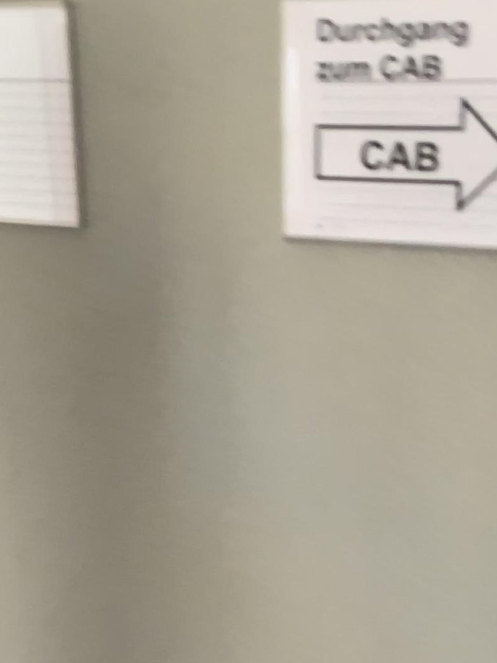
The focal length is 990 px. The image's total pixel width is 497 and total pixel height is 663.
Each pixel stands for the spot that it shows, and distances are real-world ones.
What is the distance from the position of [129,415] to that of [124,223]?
0.65 feet

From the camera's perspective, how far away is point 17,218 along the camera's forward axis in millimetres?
1031

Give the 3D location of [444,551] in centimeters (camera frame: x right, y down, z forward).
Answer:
(18, 21, 92)

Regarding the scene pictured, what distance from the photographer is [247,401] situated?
0.98 meters

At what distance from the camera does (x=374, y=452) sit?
0.93 meters

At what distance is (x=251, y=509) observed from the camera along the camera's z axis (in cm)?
100

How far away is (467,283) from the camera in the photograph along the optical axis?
0.86 m

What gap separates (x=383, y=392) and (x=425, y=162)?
0.70 ft

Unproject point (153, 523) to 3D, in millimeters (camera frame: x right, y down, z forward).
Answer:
(-100, 204, 1054)

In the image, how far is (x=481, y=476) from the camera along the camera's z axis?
2.91 feet

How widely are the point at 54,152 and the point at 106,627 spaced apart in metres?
0.52

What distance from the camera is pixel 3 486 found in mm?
1129

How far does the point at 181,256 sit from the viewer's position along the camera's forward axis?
3.18 feet

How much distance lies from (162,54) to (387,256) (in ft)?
0.93

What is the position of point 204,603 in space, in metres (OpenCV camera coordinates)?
(-0.05, 0.29, 1.05)

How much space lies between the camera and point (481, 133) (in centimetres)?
82
